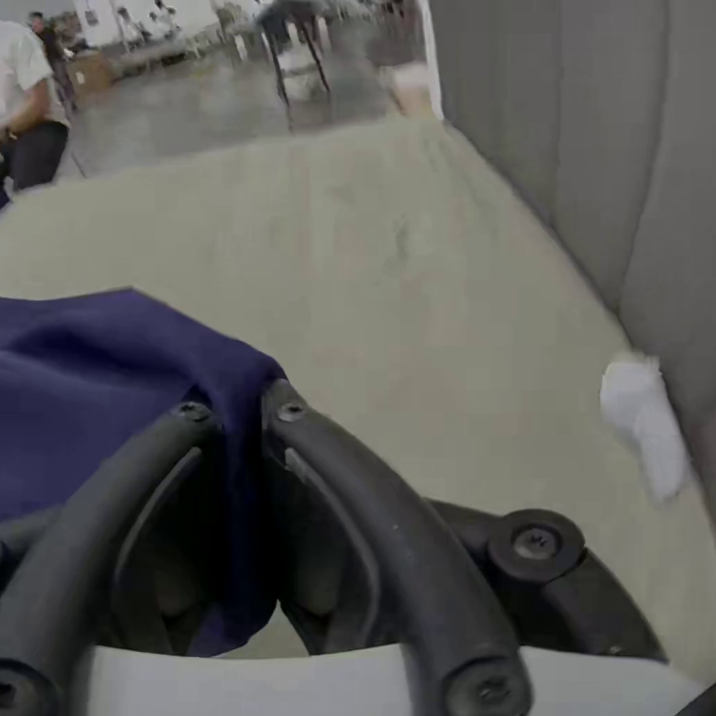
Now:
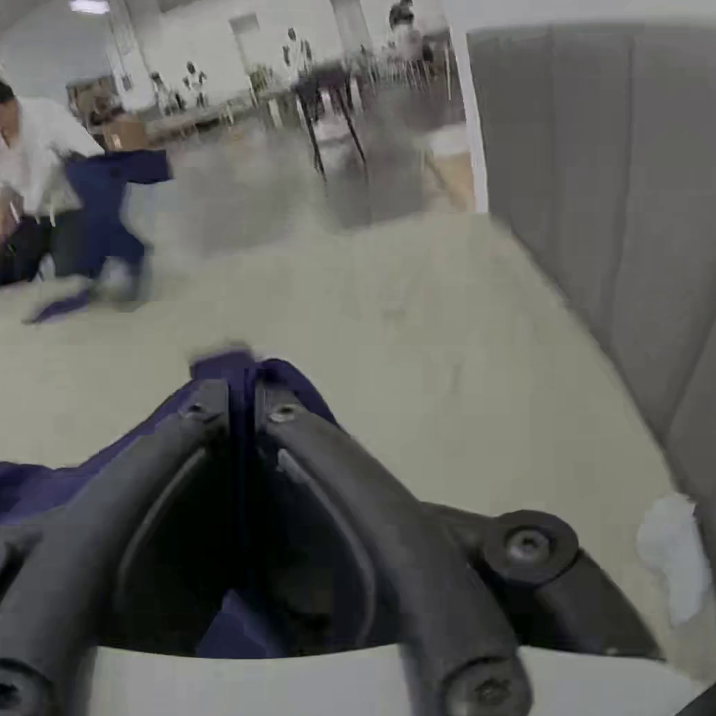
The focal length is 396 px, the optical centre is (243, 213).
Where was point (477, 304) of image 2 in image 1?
[425, 189]
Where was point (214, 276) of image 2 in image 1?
[173, 175]
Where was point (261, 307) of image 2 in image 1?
[217, 196]
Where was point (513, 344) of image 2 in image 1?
[460, 222]
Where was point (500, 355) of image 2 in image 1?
[447, 230]
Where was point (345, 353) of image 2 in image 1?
[296, 229]
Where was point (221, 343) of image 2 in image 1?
[178, 227]
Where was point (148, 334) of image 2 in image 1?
[108, 227]
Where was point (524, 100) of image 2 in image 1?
[471, 2]
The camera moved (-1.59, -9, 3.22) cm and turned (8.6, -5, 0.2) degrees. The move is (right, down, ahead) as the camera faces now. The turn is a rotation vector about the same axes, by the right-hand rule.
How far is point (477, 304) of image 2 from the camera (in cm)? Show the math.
Same point in image 1: (425, 189)
Lens distortion: too large to triangulate
Depth: about 52.4 cm
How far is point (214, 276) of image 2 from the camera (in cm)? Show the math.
Same point in image 1: (173, 175)
Lens distortion: small
Corrected for the turn = (173, 175) rotated by (-8.6, 5, -0.2) degrees = (208, 235)
Parallax in y = 235 - 276 = -41 px
Pixels from centre = 235 - 213 = 22 px
Depth = (focal length * move down - pixels from centre * move ahead) / parallax = (396 * (-9) - 22 * 3.22) / (-41) = (-3564 - 70.84) / (-41) = -3634.84 / (-41) = 88.7 cm
